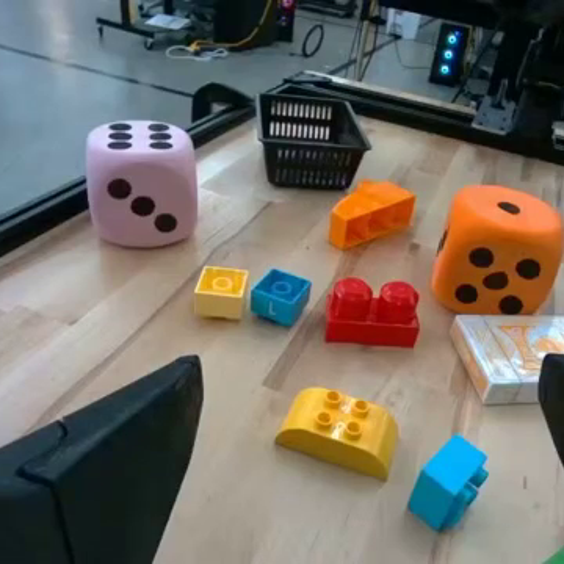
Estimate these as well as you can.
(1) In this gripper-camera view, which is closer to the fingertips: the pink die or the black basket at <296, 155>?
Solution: the pink die
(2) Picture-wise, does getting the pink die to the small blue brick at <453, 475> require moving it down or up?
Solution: down
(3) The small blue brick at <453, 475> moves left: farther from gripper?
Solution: no
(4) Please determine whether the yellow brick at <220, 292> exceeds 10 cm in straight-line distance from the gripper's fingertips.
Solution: yes
